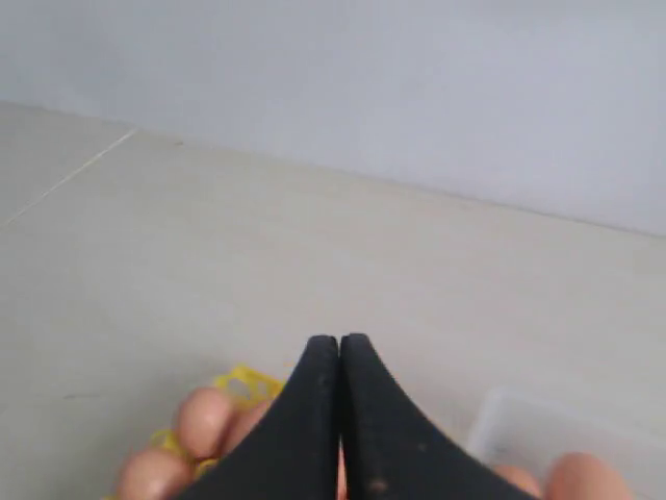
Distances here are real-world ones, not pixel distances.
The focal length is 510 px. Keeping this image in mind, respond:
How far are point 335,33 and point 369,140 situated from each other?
0.396 ft

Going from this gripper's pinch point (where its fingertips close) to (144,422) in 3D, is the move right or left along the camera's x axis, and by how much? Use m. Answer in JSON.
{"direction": "left", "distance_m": 0.156}

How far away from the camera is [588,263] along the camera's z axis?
0.441 m

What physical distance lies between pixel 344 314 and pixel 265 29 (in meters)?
0.306

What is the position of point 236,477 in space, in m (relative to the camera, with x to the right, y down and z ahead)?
(-0.012, 0.031, 0.065)

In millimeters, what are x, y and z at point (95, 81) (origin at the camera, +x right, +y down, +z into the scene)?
(-379, -238, 833)

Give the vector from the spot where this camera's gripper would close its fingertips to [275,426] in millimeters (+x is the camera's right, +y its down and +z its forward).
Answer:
(-10, -4, -41)

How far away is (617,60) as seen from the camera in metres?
0.346

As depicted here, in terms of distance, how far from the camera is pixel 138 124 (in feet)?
2.775

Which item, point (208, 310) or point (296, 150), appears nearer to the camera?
point (208, 310)

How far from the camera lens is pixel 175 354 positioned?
0.475 metres

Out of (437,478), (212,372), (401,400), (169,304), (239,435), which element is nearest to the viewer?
(437,478)

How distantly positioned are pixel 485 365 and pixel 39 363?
0.422 m

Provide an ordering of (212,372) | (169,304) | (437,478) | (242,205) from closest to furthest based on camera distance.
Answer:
(437,478) < (212,372) < (169,304) < (242,205)

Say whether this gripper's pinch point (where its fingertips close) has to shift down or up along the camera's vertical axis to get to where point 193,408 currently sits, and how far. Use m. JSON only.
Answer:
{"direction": "down", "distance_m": 0.084}

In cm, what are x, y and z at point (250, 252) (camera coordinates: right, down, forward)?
(-8.8, 2.5, 55.7)

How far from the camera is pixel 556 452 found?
1.039 feet

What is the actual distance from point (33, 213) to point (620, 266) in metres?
0.729

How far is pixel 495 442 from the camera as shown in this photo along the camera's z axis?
1.103 feet

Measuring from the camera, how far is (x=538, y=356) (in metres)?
0.389

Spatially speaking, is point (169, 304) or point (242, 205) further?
point (242, 205)

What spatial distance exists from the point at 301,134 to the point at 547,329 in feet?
1.180

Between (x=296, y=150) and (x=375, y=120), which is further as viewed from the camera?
(x=296, y=150)

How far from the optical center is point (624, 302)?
1.328 ft

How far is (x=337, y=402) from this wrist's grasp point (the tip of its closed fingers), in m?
0.022

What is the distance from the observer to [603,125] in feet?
1.265

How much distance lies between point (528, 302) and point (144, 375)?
1.119ft
